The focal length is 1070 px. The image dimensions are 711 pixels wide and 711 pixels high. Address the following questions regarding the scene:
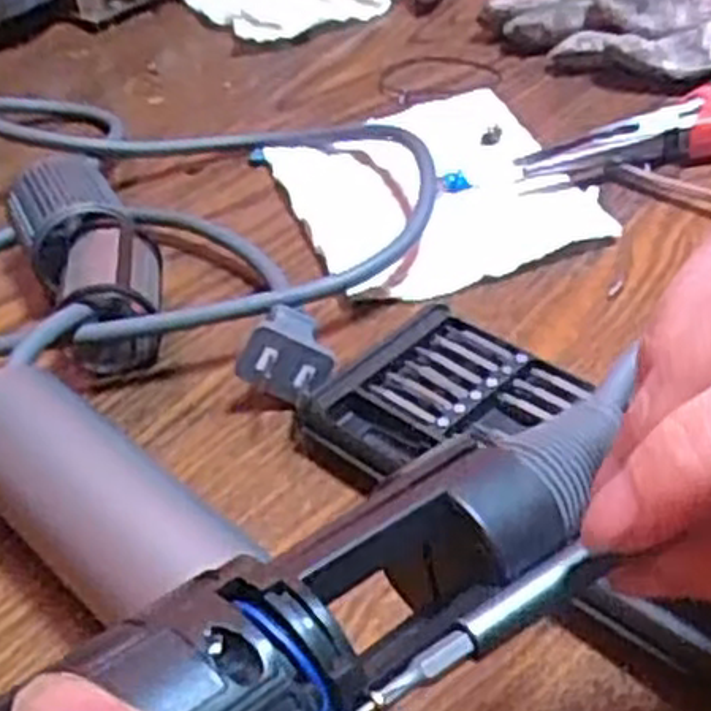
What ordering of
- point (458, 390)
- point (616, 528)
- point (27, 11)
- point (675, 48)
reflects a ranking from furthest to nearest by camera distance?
point (27, 11)
point (675, 48)
point (458, 390)
point (616, 528)

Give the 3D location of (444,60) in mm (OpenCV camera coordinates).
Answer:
(43, -139, 512)

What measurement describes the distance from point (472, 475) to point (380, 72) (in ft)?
1.238

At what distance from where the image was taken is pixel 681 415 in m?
0.138

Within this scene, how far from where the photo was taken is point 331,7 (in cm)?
56.2

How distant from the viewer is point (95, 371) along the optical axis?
368 millimetres

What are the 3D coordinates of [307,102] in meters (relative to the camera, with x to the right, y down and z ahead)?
(-0.020, -0.115, 0.497)

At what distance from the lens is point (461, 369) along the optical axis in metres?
0.324

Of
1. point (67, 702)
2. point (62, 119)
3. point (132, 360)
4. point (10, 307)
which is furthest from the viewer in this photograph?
point (62, 119)

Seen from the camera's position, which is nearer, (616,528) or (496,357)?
(616,528)

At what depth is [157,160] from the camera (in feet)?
1.505

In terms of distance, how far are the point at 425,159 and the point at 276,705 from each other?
0.955 feet

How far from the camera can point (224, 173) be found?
464 millimetres

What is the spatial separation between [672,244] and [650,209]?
0.024m

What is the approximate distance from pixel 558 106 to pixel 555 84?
0.068 feet

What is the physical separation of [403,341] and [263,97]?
21.2 centimetres

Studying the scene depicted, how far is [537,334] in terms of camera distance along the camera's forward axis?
1.161 feet

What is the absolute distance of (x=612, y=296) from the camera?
1.192 feet

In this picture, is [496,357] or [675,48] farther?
[675,48]

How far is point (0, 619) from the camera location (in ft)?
0.971

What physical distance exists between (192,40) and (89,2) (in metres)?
0.059

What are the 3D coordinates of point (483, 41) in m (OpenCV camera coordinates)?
(0.063, -0.151, 0.519)

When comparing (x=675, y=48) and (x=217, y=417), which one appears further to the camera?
(x=675, y=48)
